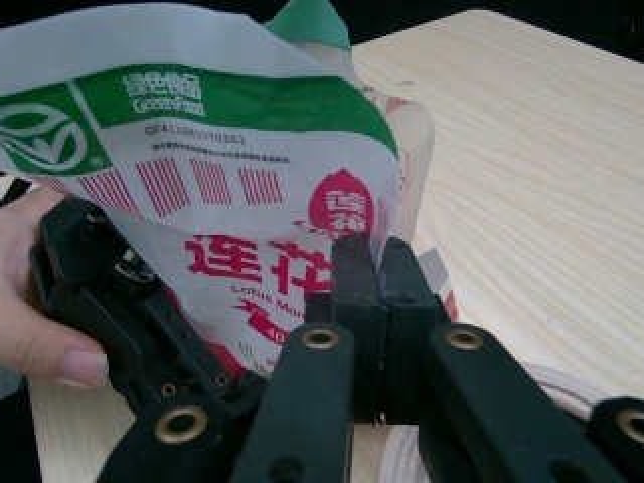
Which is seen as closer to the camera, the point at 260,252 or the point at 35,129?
the point at 35,129

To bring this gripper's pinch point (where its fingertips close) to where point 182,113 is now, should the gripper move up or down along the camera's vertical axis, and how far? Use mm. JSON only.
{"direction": "up", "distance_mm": 33}

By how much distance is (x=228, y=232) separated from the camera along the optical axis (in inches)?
4.96

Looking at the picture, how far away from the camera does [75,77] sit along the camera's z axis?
99 mm

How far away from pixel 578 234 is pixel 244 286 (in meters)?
0.247

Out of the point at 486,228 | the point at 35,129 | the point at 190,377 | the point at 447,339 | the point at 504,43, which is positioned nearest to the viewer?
the point at 447,339

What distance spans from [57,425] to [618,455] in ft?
0.826

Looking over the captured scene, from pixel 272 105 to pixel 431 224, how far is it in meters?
0.233

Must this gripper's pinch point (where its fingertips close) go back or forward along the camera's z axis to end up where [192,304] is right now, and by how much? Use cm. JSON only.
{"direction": "forward", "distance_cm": 4.3}

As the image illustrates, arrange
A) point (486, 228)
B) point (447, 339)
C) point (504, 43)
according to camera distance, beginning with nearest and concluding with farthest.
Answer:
point (447, 339) < point (486, 228) < point (504, 43)

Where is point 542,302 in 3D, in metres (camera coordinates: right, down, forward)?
(0.129, 0.036, 0.253)

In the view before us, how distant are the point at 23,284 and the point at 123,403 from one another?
0.282ft

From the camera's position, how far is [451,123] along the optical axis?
389 millimetres

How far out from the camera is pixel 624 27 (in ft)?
4.475

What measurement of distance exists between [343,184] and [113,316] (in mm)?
111

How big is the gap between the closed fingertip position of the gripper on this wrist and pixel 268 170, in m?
0.036

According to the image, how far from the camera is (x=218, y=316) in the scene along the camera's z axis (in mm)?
156

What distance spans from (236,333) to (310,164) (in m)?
0.087

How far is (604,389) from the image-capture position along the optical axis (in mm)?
215

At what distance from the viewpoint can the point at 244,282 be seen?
0.460ft

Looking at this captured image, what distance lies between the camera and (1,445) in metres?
0.287

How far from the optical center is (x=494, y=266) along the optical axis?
0.274 meters

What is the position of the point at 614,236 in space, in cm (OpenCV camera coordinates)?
(19.4, -0.3, 28.5)

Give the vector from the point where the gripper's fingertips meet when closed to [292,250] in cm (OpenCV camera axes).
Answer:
(-1.9, -0.4, 1.5)

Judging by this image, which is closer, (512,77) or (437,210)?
(437,210)

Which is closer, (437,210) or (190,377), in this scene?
(190,377)

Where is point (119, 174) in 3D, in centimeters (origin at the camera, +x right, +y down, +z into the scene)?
(-5.4, -1.8, 11.8)
